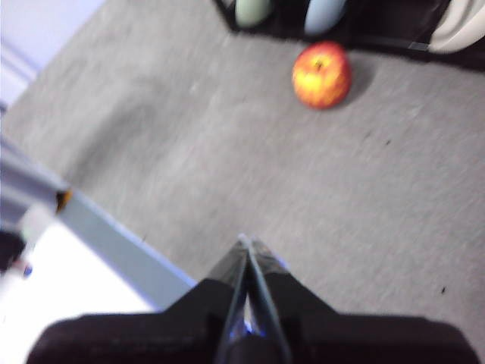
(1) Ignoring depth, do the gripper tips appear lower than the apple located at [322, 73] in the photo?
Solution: yes
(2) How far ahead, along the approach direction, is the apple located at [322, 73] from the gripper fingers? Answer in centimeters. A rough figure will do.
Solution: 29 cm
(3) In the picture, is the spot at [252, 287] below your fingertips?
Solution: yes
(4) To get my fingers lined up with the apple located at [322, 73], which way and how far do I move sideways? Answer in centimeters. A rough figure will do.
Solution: 8 cm to the right
